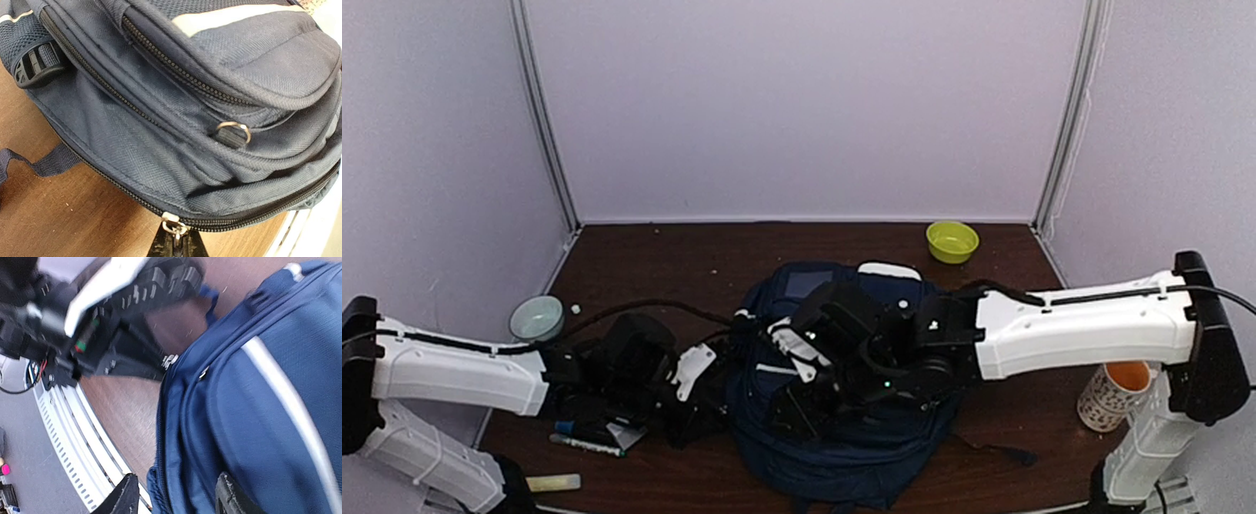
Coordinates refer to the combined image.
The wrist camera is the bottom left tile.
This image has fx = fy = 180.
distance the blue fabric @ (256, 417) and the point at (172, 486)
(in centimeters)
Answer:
I get 8.7 cm.
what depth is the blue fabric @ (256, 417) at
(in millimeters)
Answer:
111 mm from the camera.
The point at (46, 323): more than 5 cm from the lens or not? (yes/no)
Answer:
yes
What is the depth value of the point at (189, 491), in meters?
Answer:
Close to 0.131 m.
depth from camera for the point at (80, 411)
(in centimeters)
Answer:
The point at (80, 411) sits about 28.7 cm away.
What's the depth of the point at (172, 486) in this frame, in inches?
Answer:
Somewhere near 5.2 in.
